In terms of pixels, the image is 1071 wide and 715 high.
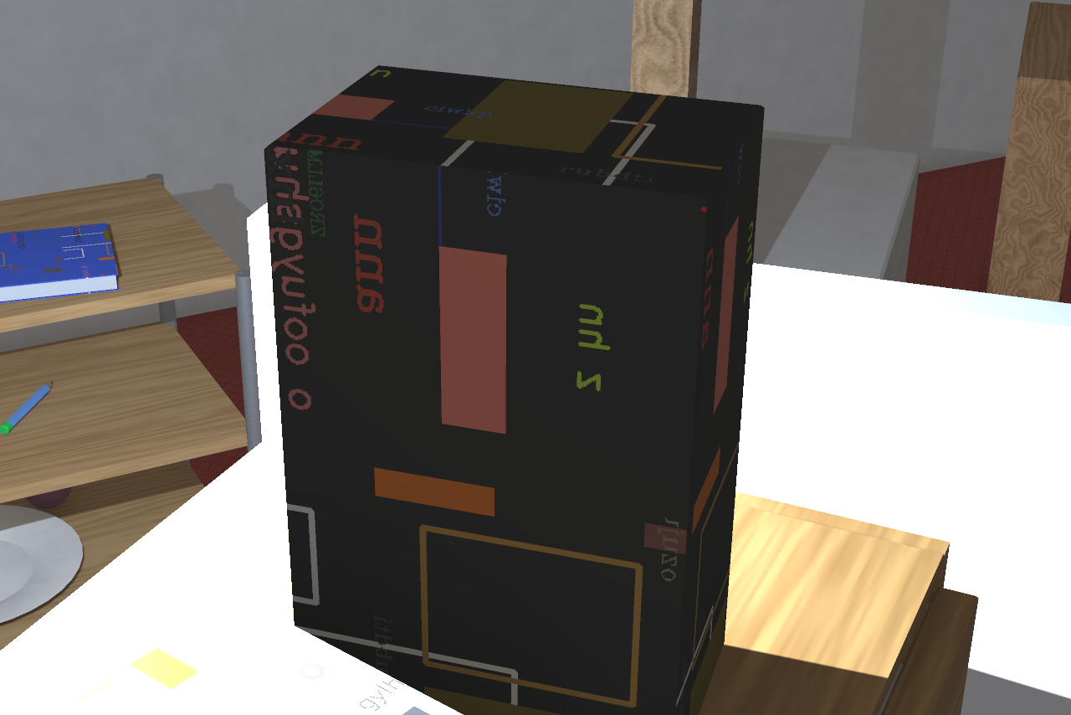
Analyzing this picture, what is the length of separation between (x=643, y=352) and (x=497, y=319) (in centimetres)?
3.1

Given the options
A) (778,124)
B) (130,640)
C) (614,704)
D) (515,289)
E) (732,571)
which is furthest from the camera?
(778,124)

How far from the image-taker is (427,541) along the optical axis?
1.240ft

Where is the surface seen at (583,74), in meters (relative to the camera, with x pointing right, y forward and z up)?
(0.100, 3.503, 0.589)

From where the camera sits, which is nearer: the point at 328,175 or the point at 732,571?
the point at 328,175

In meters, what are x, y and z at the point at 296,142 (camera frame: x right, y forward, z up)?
(-0.050, 0.349, 0.045)

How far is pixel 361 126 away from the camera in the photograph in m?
0.358

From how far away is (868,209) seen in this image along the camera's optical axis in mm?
2203

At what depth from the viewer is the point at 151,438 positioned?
153.3cm

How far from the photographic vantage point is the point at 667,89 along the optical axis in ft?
4.996

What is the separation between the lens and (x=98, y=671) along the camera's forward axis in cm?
42.8

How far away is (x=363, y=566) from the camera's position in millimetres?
386

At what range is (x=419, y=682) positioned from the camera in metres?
0.396

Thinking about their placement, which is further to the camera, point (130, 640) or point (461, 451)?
point (130, 640)

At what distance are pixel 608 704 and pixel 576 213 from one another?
0.390 ft

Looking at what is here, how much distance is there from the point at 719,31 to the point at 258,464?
3223 millimetres

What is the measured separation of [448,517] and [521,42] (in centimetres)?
310.3
